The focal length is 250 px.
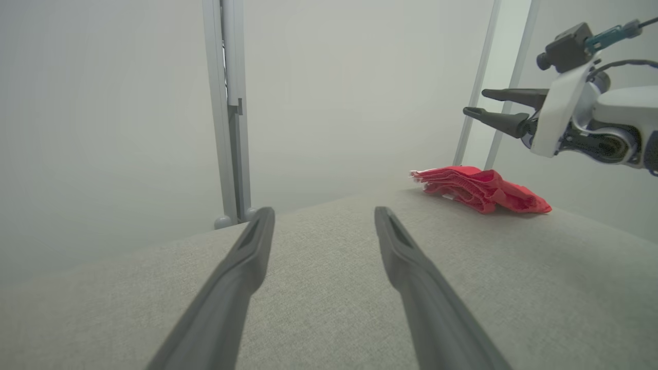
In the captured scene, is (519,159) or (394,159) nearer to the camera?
(394,159)

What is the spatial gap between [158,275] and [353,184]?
654 millimetres

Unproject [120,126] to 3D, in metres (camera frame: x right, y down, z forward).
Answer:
(-0.358, -0.119, 0.426)

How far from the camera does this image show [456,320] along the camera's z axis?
59 millimetres

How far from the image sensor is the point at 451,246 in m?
0.28

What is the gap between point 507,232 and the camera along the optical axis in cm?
32.3

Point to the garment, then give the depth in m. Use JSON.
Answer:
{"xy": [480, 189], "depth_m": 0.357}

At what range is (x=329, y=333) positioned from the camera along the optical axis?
0.563 ft

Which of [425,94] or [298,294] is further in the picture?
[425,94]

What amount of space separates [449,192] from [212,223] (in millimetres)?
507

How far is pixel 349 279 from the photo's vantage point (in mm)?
222

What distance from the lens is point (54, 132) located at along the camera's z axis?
0.38 m

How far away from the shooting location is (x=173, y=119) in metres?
0.47

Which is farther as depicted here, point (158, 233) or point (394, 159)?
point (394, 159)

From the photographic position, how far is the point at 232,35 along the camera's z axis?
0.48 meters

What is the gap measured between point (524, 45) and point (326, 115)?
0.89 meters

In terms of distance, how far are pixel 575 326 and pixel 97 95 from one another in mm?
657

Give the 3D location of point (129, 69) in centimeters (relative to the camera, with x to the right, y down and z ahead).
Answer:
(-32.8, -20.9, 40.8)
